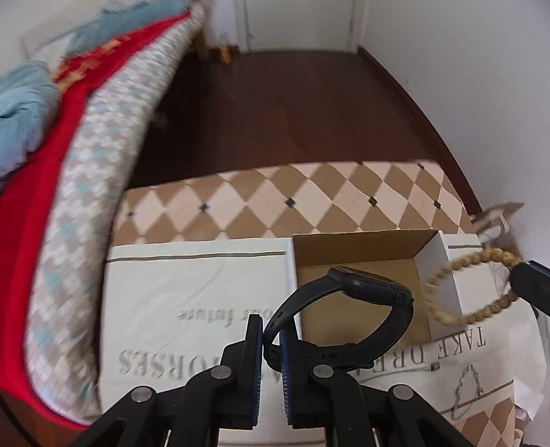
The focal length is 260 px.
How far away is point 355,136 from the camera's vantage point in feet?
3.711

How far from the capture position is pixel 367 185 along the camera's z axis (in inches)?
14.90

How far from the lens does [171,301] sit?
0.286m

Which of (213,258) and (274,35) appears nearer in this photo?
(213,258)

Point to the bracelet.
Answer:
[465,288]

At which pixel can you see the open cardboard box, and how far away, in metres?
(355, 250), 0.285 metres

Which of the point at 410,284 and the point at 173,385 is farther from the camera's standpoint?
the point at 410,284

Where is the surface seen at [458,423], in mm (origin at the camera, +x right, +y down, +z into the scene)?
(241, 243, 189)

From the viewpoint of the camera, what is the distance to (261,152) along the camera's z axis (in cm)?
106.5

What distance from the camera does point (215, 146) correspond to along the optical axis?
1.094 metres

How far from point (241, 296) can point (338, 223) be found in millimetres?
160

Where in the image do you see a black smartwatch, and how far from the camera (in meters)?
[368,292], 0.108 meters

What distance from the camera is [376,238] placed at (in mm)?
266

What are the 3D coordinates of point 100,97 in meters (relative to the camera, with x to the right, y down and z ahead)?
(-0.461, -0.357, 0.519)

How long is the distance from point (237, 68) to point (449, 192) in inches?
64.95

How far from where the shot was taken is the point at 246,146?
1088mm

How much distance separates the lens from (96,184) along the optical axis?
39.7cm

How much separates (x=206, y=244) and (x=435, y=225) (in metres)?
0.336

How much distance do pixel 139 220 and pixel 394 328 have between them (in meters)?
0.358

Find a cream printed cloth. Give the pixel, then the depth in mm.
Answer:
(191, 288), 295 mm
